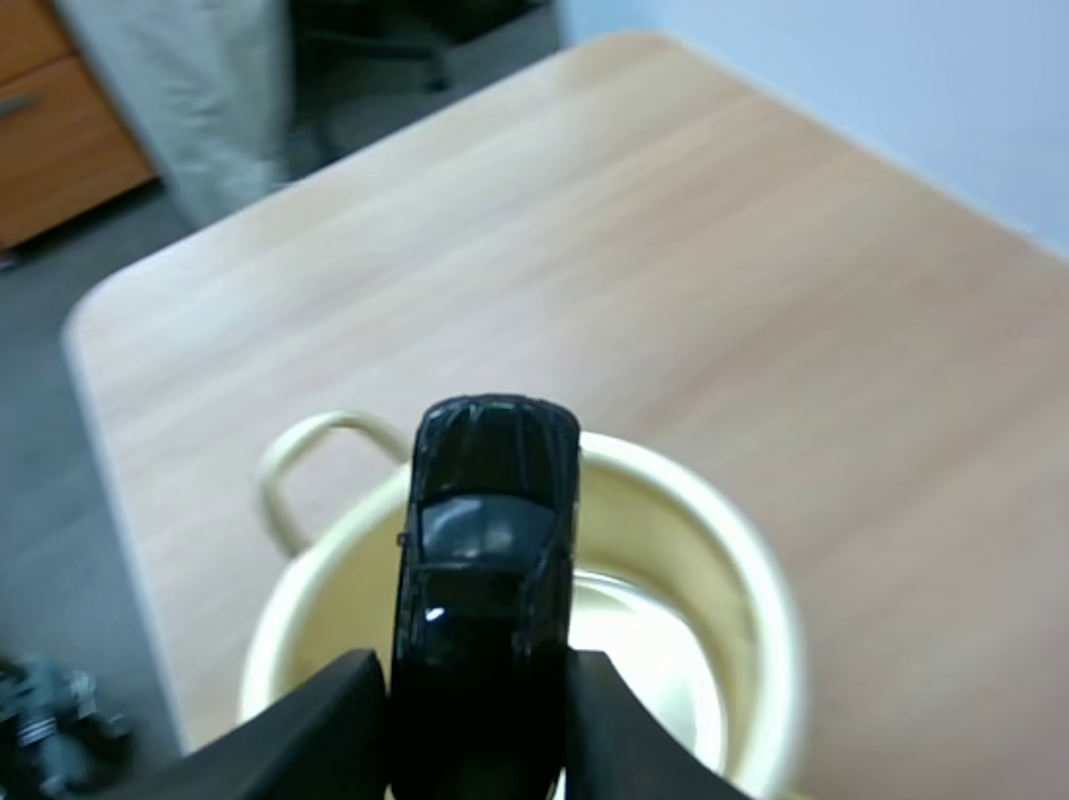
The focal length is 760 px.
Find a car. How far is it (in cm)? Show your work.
Pixel: (484, 605)
Opposite edges: (395, 608), (567, 617)
Size in pixels = sqrt((567 - 395)^2 + (617 - 608)^2) = 172 px
Actual size: about 2.6 cm
Distance = focal length * actual size / size in pixels = 760 * 2.6 / 172 = 11.5 cm
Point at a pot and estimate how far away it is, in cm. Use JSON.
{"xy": [723, 538], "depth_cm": 23.7}
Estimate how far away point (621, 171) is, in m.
0.452
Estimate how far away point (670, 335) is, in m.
0.372
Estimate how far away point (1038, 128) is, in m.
0.332
